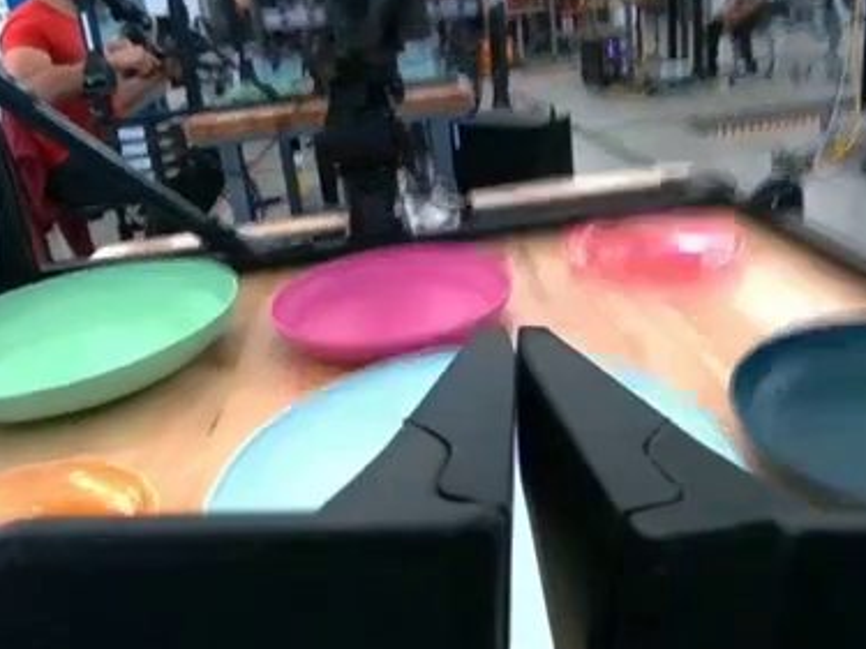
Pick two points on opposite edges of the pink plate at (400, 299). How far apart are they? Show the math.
True size ≈ 19.1 cm
Opposite edges: (276, 323), (510, 279)
Size in the image = √((510 - 276)² + (323 - 279)²) = 238 px
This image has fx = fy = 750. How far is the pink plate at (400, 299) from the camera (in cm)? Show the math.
Depth = focal length × true size / size in the image = 750 × 19.1 / 238 = 60.2 cm
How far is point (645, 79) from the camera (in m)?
5.027
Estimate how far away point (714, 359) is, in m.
0.481
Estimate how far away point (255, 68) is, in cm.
224.5
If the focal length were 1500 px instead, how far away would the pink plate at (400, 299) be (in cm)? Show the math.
Depth = focal length × true size / size in the image = 1500 × 19.1 / 238 = 120.4 cm
